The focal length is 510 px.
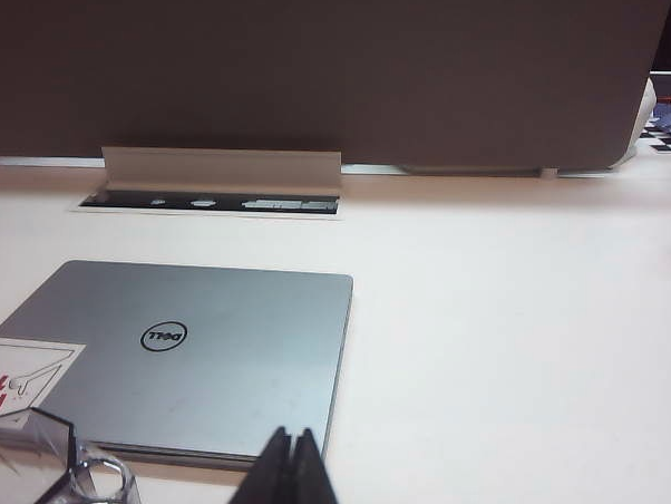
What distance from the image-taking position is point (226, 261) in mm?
608

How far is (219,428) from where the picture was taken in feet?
1.235

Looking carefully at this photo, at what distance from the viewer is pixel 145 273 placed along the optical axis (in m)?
0.548

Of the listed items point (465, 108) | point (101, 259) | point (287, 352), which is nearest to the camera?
point (287, 352)

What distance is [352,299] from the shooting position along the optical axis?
0.538m

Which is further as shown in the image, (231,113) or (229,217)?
(231,113)

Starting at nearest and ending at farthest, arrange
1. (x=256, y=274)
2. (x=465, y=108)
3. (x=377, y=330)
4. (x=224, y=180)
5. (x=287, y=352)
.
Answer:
(x=287, y=352), (x=377, y=330), (x=256, y=274), (x=465, y=108), (x=224, y=180)

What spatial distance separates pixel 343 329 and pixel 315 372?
0.195ft

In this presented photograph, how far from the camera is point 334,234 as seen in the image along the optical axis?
2.149ft

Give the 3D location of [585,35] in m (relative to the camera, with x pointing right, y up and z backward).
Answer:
(0.321, 0.279, -0.650)

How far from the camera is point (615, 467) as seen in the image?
0.364 meters

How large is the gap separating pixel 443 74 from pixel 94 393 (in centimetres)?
56.9

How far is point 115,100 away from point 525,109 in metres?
0.604

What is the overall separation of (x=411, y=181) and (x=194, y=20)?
38.4 cm

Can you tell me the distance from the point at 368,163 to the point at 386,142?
0.044 meters

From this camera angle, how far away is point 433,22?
2.152 ft

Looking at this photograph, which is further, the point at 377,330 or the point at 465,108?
the point at 465,108

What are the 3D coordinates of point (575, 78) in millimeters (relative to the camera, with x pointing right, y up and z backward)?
(324, 234, -683)

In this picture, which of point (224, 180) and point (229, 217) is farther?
point (224, 180)

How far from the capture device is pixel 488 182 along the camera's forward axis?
30.93 inches

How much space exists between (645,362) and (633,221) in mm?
288

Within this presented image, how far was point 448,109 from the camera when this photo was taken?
2.376ft

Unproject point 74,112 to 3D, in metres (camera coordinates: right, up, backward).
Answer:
(-0.404, 0.216, -0.794)
